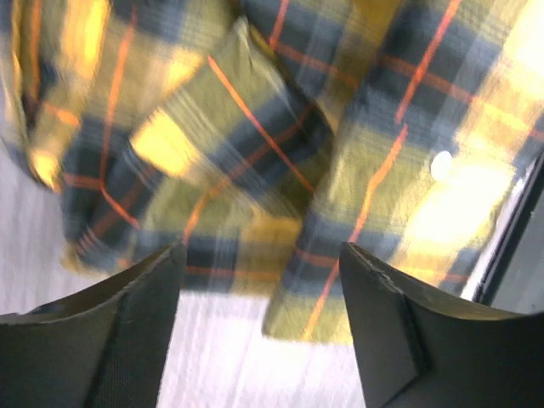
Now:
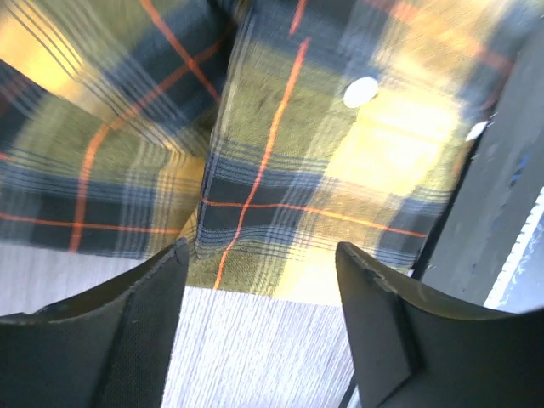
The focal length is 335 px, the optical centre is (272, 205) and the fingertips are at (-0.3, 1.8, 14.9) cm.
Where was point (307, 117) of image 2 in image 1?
[396, 184]
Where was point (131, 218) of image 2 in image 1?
[220, 262]
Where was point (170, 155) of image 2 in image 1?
[254, 214]
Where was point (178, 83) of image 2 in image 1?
[260, 158]
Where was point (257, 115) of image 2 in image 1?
[358, 182]
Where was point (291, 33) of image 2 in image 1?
[395, 121]
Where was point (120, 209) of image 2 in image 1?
[212, 256]
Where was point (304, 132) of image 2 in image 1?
[392, 195]
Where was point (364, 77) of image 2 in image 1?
[442, 152]
